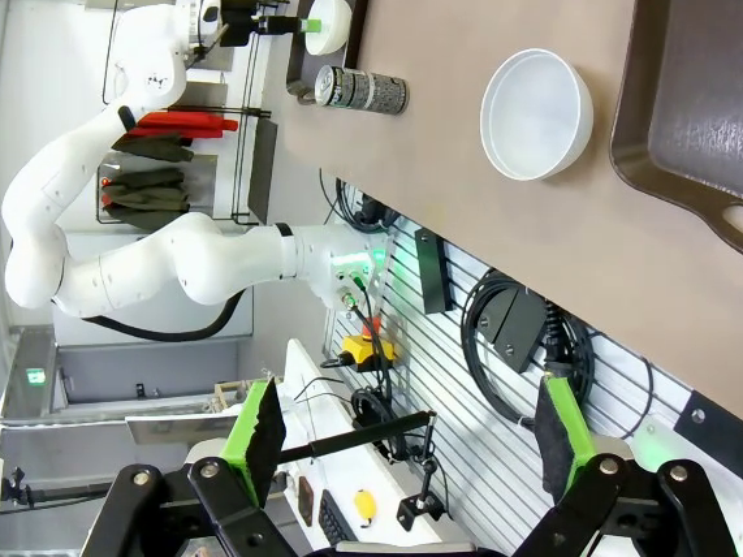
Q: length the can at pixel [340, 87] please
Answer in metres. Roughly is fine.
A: Around 0.12 m, longest side.
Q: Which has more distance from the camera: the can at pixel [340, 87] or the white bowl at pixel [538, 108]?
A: The can lies farther out.
